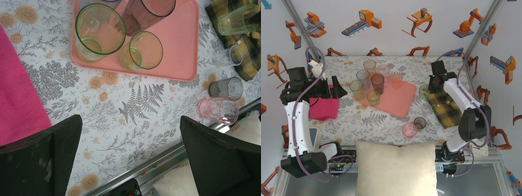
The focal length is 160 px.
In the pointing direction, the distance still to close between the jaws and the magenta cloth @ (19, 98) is 4.6 inches.
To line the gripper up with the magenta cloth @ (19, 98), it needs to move 8.7 inches left.
